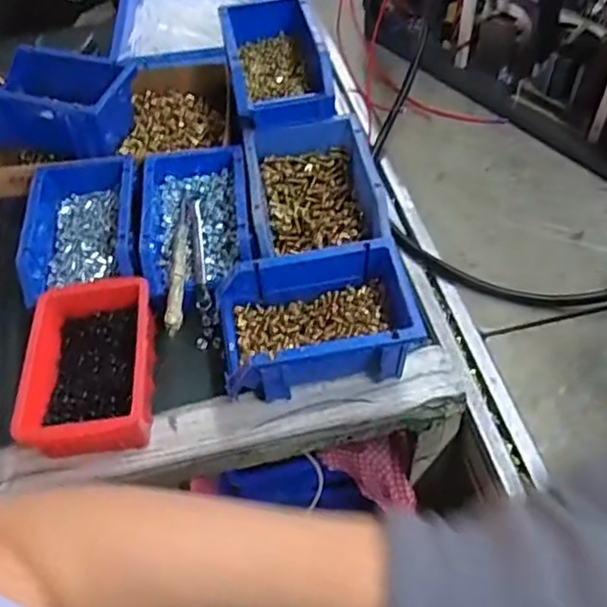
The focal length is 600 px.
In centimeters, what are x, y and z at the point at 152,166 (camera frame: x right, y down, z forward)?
(-15.3, -13.8, 60.4)

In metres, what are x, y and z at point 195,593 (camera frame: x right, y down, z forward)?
(-0.050, 0.135, 0.280)

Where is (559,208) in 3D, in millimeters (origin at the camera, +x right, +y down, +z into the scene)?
(282, -105, 663)

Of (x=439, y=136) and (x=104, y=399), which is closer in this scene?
(x=104, y=399)

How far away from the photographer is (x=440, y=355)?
52.1 cm

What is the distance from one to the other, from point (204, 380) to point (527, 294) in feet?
1.070

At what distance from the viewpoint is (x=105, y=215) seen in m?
0.621

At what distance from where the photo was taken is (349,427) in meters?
0.497

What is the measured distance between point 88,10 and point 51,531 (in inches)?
49.36

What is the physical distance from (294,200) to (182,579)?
0.421 m

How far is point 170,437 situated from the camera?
495 mm

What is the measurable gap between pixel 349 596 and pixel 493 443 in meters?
0.274

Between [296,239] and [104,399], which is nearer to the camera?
[104,399]

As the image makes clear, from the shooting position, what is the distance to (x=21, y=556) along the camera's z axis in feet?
0.902

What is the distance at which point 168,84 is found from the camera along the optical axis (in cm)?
72.9

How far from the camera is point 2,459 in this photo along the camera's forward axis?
484 mm

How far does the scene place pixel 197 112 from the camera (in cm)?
70.3

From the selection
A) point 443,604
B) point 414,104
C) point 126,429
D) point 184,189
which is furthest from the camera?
point 414,104

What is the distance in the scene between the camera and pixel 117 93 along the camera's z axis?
2.048ft

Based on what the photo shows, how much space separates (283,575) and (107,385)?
287 mm

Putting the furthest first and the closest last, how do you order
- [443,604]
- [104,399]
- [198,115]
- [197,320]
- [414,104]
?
1. [414,104]
2. [198,115]
3. [197,320]
4. [104,399]
5. [443,604]

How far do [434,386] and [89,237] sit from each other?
14.53 inches

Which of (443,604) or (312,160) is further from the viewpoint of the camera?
(312,160)
